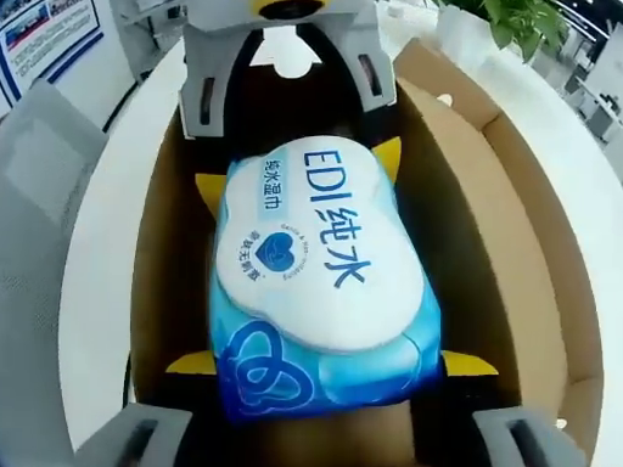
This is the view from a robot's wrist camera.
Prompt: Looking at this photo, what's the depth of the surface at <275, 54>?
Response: 35.1 centimetres

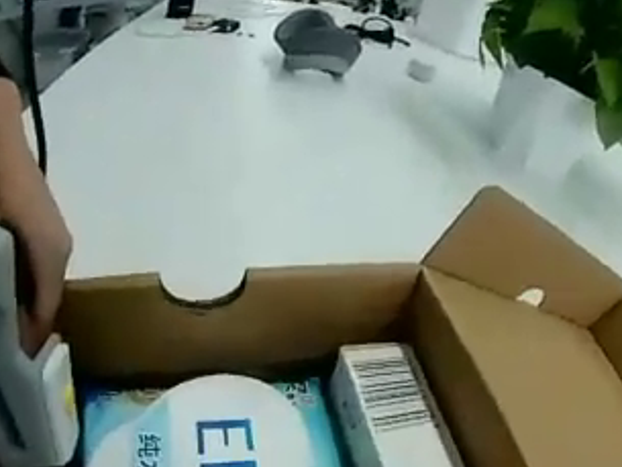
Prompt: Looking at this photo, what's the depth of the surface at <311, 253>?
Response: 28.5 centimetres

